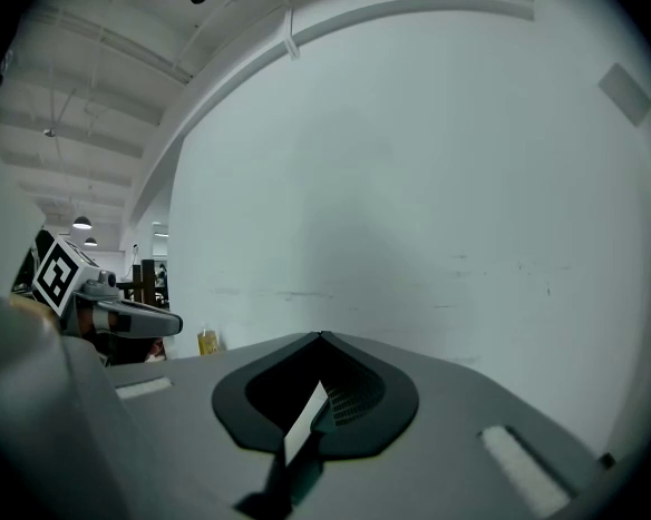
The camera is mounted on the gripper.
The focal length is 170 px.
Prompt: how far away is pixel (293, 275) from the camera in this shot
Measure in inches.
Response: About 15.8 inches

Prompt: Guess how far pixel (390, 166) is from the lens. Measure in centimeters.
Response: About 30.5 centimeters

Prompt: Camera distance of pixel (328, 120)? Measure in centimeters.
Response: About 36.1 centimeters

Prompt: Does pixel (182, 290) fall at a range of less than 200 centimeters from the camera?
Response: Yes

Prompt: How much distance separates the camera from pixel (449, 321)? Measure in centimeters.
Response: About 26.1 centimeters

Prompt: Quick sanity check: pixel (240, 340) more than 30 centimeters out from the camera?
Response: Yes

